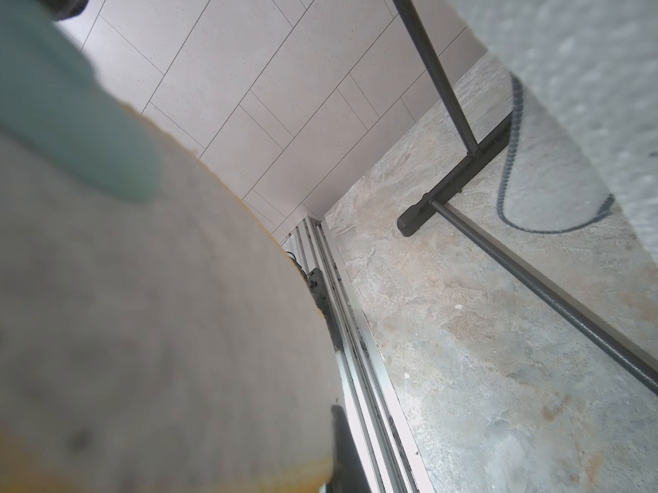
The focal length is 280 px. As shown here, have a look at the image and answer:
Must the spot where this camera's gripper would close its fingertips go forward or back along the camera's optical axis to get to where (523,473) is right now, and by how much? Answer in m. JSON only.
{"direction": "forward", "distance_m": 0.164}

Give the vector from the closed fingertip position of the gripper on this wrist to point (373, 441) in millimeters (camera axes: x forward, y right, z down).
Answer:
(266, 62, 188)

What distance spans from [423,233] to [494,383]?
0.242 metres

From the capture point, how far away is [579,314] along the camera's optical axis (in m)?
0.284

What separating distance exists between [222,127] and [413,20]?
0.465m

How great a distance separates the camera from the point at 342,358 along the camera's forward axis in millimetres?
464

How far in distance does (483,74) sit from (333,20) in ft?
1.051

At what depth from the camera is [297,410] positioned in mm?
73

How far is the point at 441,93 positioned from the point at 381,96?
301 mm

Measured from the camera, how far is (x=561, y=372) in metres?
0.277

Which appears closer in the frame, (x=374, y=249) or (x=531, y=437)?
(x=531, y=437)

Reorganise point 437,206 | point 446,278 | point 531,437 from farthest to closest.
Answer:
point 437,206
point 446,278
point 531,437

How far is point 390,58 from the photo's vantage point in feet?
2.099

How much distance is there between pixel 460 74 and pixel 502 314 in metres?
0.578

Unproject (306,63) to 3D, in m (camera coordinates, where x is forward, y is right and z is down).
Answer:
(0.615, -0.049, -0.368)

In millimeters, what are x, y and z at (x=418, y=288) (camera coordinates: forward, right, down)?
(436, 140, 62)

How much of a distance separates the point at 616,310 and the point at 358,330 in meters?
0.314

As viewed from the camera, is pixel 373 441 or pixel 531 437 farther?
pixel 373 441

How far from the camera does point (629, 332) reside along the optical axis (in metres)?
0.261

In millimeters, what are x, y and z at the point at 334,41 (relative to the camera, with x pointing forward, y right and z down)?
(604, 9, -402)

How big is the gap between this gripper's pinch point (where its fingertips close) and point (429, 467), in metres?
0.304

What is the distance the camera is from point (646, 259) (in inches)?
11.05

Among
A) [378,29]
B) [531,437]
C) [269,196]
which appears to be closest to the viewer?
[531,437]

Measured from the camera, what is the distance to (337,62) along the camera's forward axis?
625mm

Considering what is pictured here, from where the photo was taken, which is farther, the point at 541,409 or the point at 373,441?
the point at 373,441

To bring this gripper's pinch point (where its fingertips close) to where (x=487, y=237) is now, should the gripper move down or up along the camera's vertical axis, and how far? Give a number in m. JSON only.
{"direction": "up", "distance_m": 0.066}

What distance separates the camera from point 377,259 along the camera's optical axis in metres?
0.531
